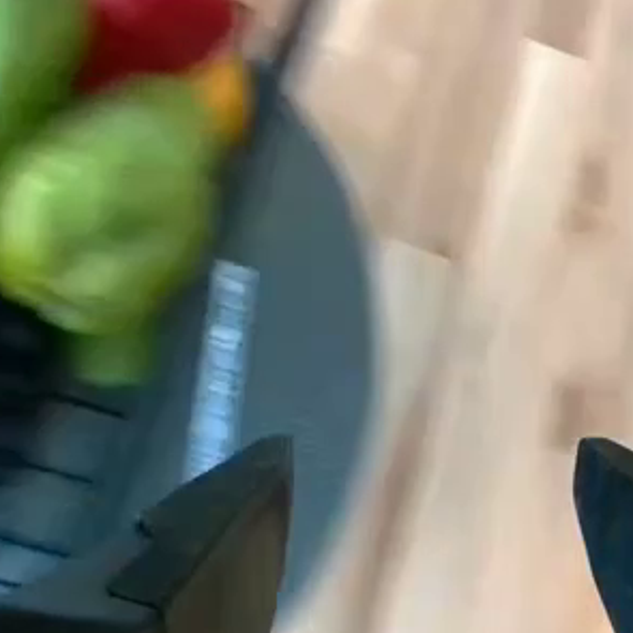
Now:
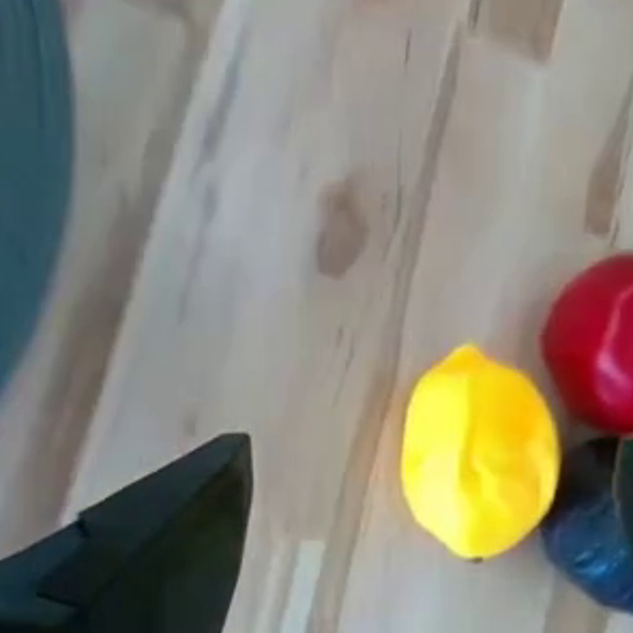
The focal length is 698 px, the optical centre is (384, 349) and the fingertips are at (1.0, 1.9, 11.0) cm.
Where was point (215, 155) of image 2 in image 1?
[474, 358]
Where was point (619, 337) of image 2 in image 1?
out of view
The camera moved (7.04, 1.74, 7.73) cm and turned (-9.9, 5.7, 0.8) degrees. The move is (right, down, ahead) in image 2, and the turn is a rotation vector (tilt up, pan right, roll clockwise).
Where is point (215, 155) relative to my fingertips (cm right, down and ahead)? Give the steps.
In image 1: (474, 358)
Lens distortion: small
Without the rotation = (474, 358) rotated by (9.9, -5.7, -0.8) degrees = (404, 236)
Disparity in x = 404 - 215 = 189 px
Pixels from centre = 404 - 384 = 20 px
Depth = (focal length · move right - pixels from centre · move ahead) / disparity = (698 · 7.04 - 20 · 7.73) / 189 = (4913.92 - 154.6) / 189 = 4759.32 / 189 = 25.2 cm
Right of the camera = (x - centre x) · depth / focal length = (215 - 384) · 25.2 / 698 = -6.1 cm
Down from the camera = (y - centre y) · depth / focal length = (155 - 349) · 25.2 / 698 = -7.0 cm
Offset = (right, down, depth) - fingertips = (-6.1, -7.0, 25.2) - (1.0, 1.9, 11.0) = (-7.1, -8.9, 14.2) cm
Between the fingers? no
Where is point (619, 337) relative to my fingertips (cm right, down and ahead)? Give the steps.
In image 1: out of view, so can't triangulate
Estimated depth ≈ 23.5 cm
Right of the camera = (x - centre x) · depth / focal length = (619 - 384) · 23.5 / 698 = 7.9 cm
Down from the camera = (y - centre y) · depth / focal length = (337 - 349) · 23.5 / 698 = -0.4 cm
Offset = (right, down, depth) - fingertips = (7.9, -0.4, 23.5) - (1.0, 1.9, 11.0) = (6.9, -2.3, 12.5) cm
Between the fingers? no
